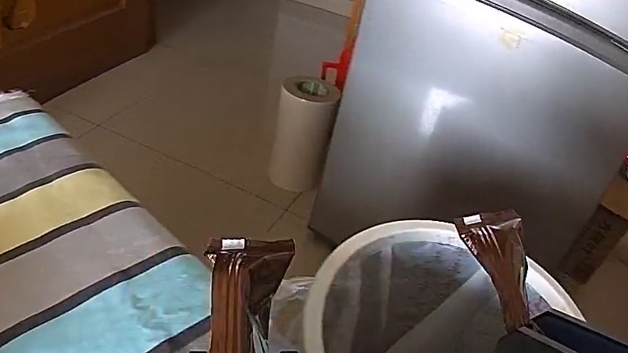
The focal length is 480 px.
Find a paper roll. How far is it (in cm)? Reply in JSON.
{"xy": [306, 101], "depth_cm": 96.8}
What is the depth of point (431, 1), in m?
0.597
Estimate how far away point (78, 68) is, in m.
1.377
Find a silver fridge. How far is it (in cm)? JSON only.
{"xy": [562, 9], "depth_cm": 49.8}
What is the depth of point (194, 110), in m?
1.372
